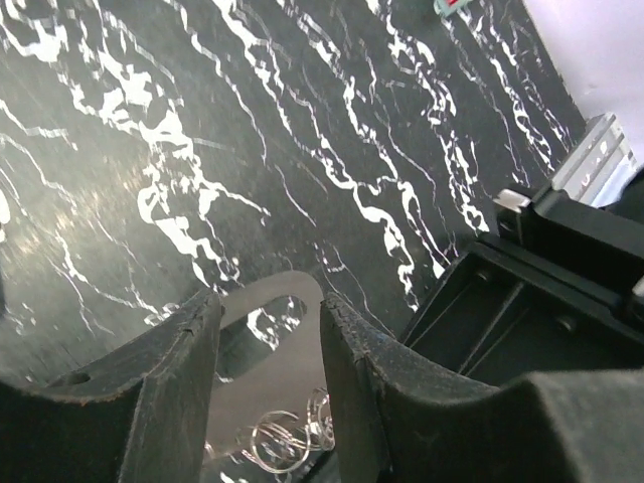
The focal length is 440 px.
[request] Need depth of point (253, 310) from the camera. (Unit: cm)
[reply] approx. 29.0cm
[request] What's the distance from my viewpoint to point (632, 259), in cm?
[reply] approx. 12.9cm
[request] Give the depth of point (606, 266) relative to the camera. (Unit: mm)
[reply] approx. 138mm
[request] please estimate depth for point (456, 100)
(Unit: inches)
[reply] approx. 17.8in
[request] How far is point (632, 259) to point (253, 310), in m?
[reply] approx. 0.213m
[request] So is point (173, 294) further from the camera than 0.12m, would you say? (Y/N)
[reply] Y
